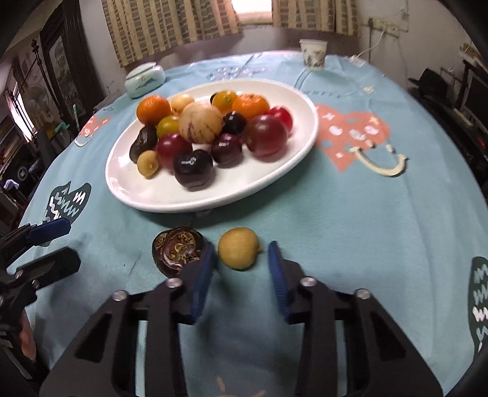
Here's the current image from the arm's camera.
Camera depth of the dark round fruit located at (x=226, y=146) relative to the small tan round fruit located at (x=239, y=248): farther.
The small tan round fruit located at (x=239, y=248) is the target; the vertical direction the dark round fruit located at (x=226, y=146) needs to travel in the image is down.
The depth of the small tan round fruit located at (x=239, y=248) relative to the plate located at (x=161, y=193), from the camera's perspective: closer.
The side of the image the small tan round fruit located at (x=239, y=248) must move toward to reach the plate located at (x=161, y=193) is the left.
